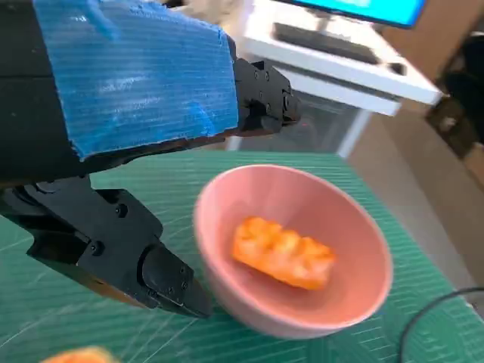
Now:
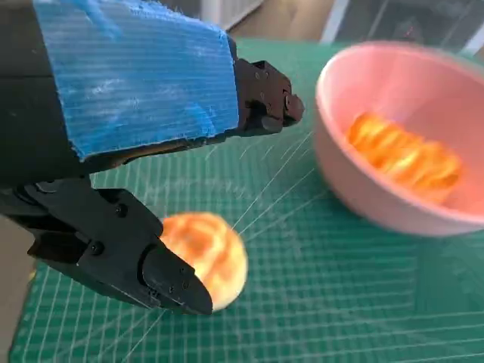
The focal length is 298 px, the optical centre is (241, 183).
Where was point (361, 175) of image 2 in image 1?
[237, 294]
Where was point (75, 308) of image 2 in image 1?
out of view
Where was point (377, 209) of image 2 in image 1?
[257, 322]
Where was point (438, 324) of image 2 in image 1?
out of view
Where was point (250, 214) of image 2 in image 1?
[143, 337]
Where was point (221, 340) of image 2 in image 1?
out of view
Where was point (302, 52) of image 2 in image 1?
[201, 160]
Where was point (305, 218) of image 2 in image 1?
[199, 332]
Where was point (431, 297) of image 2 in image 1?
out of view
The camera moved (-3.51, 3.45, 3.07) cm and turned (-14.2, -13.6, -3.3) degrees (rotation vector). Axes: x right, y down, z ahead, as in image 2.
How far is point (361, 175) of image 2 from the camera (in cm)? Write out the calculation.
Same point in image 1: (237, 294)
Lens distortion: small
Corrected for the turn = (237, 294) rotated by (14.2, 13.6, 3.3) degrees = (303, 218)
Shift in x = 303 - 361 = -58 px
Pixels from centre = 303 - 241 = 62 px
Depth = (focal length * move right - pixels from centre * move ahead) / shift = (298 * (-3.51) - 62 * 3.07) / (-58) = (-1045.98 - 190.34) / (-58) = -1236.32 / (-58) = 21.3 cm
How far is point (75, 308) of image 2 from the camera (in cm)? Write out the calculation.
Same point in image 1: out of view, so can't triangulate
Estimated depth ≈ 21.7 cm
